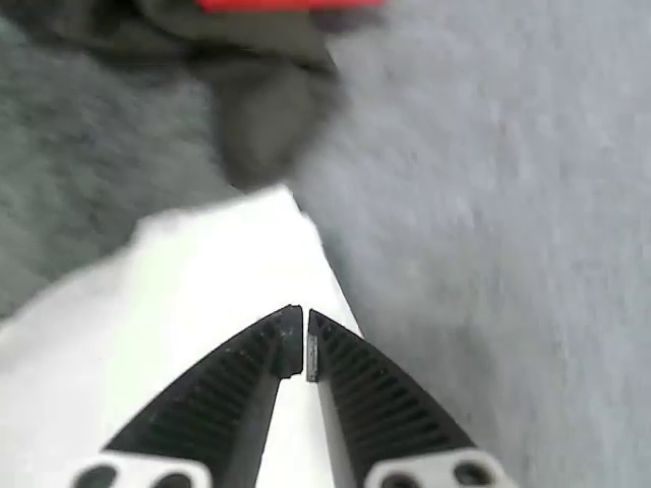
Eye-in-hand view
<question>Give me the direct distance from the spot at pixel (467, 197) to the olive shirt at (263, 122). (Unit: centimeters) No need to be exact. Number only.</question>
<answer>10</answer>
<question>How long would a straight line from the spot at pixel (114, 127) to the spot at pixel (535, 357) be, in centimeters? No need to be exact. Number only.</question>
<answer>21</answer>
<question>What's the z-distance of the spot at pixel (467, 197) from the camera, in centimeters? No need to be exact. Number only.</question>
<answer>21</answer>
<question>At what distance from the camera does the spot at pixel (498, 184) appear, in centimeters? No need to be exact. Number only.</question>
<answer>22</answer>
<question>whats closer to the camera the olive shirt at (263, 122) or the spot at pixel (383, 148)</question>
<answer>olive shirt at (263, 122)</answer>
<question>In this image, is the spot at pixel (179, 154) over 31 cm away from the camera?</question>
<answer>no</answer>
